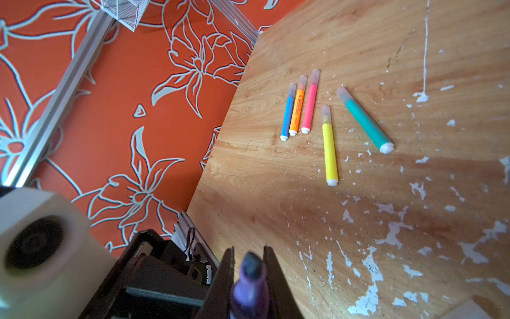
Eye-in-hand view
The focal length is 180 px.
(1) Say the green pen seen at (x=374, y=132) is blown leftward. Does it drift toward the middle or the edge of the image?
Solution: The middle
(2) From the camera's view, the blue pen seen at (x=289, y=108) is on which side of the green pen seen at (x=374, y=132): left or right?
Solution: Left
